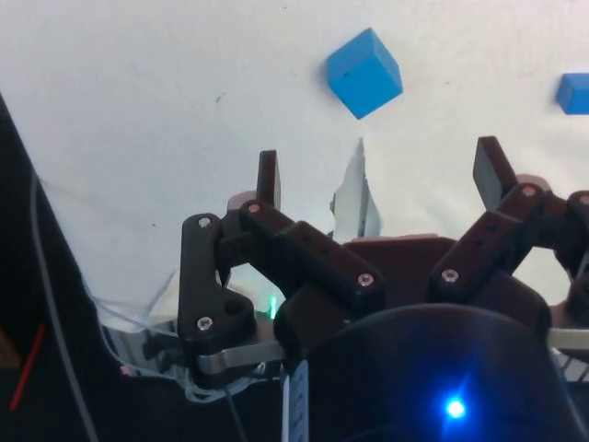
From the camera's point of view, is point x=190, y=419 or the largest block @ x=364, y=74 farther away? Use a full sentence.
Given the largest block @ x=364, y=74 and point x=190, y=419, the farther one from the lens is point x=190, y=419.
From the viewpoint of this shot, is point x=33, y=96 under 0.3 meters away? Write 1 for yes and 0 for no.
0
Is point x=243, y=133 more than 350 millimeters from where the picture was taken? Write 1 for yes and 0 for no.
1
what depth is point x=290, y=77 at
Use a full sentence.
The range from the camera to point x=290, y=77 is 55.0 centimeters.
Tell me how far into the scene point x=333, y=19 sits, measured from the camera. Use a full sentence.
In camera coordinates, point x=333, y=19 has a depth of 50.7 centimeters.
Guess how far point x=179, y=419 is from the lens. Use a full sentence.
The depth of point x=179, y=419 is 96.8 centimeters.
